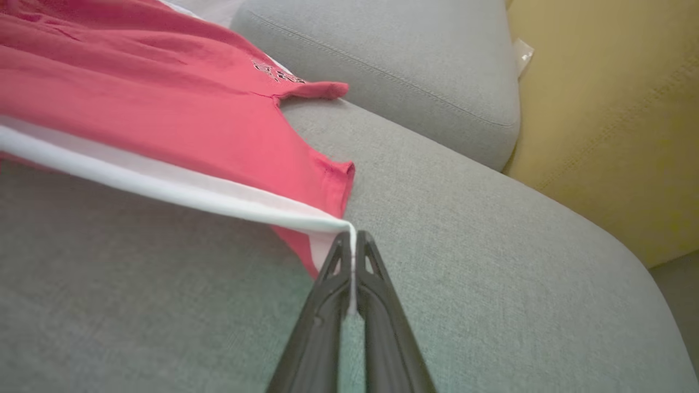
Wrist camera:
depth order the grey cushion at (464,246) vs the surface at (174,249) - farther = grey cushion at (464,246)
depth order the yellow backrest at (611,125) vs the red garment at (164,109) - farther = yellow backrest
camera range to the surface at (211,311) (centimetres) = 13.6
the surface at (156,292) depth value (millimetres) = 134
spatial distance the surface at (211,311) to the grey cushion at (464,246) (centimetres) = 17.8
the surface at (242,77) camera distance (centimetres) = 23.9
